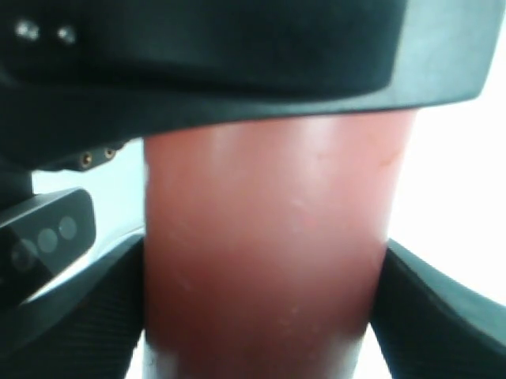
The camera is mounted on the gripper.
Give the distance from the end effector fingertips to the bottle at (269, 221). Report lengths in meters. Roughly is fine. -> I'd put it at 0.05 m.
